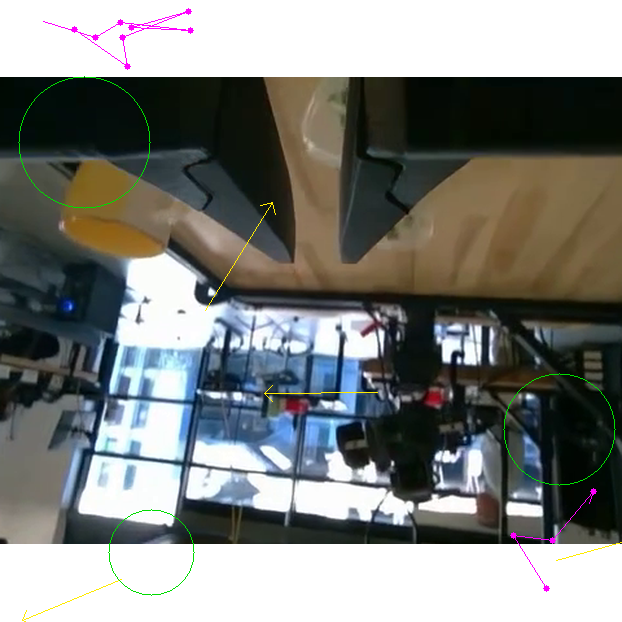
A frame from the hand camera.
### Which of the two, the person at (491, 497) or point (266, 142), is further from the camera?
person at (491, 497)

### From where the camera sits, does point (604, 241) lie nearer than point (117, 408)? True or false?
true

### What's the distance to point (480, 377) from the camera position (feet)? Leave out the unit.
5.2

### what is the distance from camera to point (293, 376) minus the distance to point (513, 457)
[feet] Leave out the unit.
7.4

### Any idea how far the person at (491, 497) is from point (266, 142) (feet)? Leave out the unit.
11.1

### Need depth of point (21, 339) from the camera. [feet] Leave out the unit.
11.3

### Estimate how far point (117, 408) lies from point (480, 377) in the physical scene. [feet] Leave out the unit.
14.6

